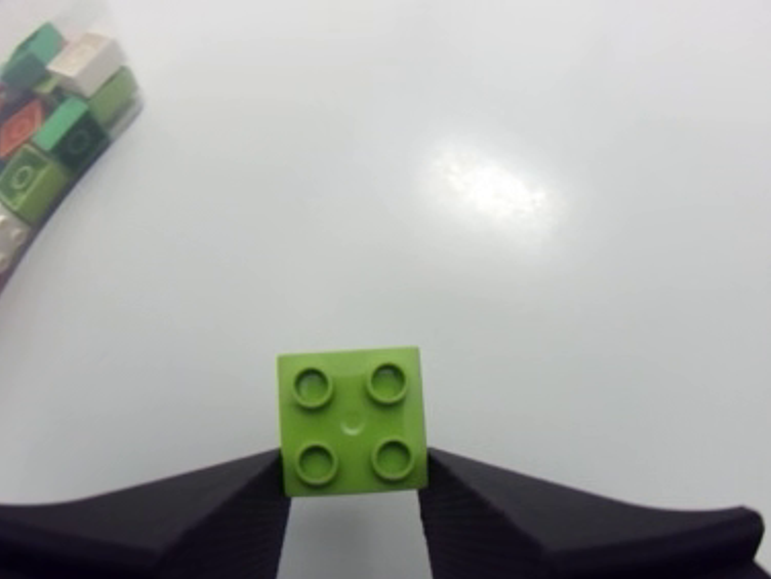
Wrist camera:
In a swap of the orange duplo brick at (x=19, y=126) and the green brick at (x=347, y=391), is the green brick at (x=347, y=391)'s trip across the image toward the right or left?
left

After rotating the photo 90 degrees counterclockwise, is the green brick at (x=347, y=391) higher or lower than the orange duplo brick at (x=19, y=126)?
higher

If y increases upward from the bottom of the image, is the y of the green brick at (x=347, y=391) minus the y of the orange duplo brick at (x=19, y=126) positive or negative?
negative

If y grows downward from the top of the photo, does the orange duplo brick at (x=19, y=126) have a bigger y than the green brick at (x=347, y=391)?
no

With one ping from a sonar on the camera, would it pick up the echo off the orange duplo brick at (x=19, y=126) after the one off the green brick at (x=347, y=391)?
yes

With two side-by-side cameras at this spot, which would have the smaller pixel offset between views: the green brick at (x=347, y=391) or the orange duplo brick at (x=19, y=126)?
the orange duplo brick

